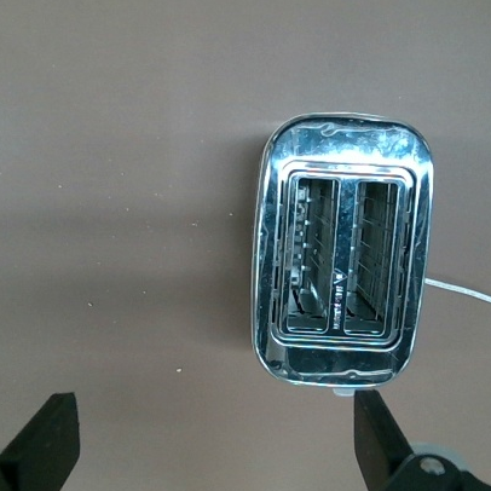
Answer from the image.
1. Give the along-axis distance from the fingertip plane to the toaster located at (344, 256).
25.6 cm in the pointing direction.
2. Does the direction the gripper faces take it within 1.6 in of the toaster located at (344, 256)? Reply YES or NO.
NO
